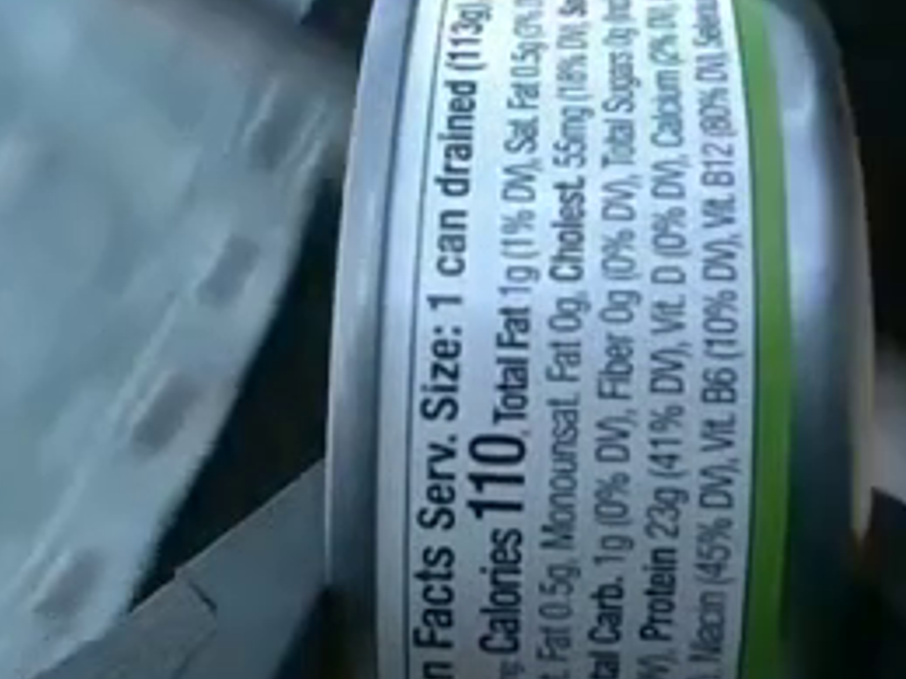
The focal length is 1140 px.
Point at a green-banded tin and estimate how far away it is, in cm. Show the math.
Location: (571, 404)
Edges: (334, 399), (858, 416)
Size in the image = √((858 - 334)² + (416 - 399)²) = 524 px
Real size ≈ 3.5 cm
Depth = focal length · real size / size in the image = 1140 · 3.5 / 524 = 7.6 cm
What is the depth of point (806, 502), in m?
0.074
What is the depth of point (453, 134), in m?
0.080
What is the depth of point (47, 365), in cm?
110.1
